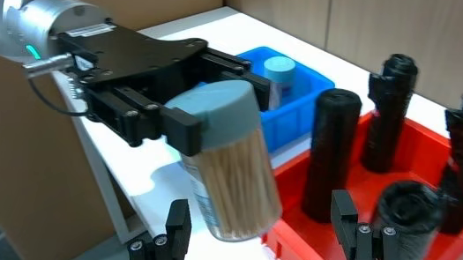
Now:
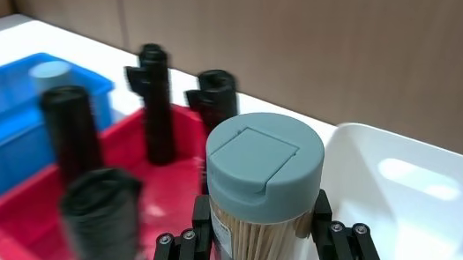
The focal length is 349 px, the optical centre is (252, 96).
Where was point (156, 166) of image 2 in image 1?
[371, 172]
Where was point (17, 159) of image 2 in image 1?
hidden
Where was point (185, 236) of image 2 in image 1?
on the gripper
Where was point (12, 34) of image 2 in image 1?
[225, 25]
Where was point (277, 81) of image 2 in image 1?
out of view
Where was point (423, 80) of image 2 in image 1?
out of view
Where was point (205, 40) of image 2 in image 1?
[421, 50]
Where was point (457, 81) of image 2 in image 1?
out of view
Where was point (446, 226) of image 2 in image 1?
out of view
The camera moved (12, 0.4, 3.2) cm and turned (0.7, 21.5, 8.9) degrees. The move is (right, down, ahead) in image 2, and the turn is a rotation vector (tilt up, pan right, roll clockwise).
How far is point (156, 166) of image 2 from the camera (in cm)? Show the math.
In image 1: (371, 172)
Lens distortion: small
Corrected for the turn = (371, 172) rotated by (-0.7, -21.5, -8.9) degrees = (246, 164)
Parallax in x = 246 - 156 = 90 px
Pixels from centre = 246 - 252 = -6 px
Depth = (focal length * move right - pixels from centre * move ahead) / parallax = (349 * 12 - (-6) * 3.2) / 90 = (4188 - (-19.2)) / 90 = 4207.2 / 90 = 46.7 cm
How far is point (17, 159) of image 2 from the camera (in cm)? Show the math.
In image 1: hidden, so can't triangulate
Depth: about 40.1 cm
